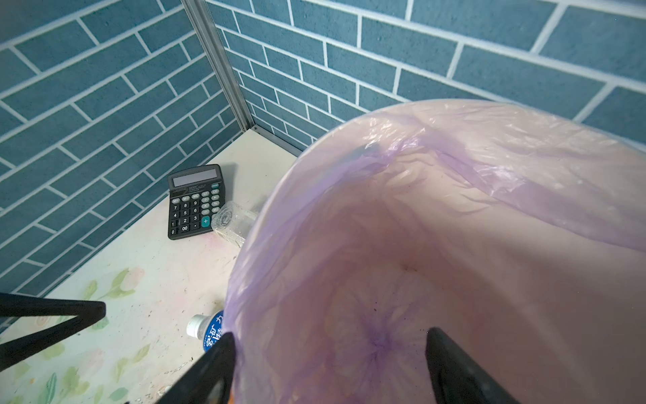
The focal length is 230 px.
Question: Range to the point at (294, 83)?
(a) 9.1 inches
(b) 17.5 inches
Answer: b

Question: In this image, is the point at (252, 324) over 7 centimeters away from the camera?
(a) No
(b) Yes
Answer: b

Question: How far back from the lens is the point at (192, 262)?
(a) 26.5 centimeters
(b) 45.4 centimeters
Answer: b

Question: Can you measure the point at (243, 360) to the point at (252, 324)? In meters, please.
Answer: 0.015 meters

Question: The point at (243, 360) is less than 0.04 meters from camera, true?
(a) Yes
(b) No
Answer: b

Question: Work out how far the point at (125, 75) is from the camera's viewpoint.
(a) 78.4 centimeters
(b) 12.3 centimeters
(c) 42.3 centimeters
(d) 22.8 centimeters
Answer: c

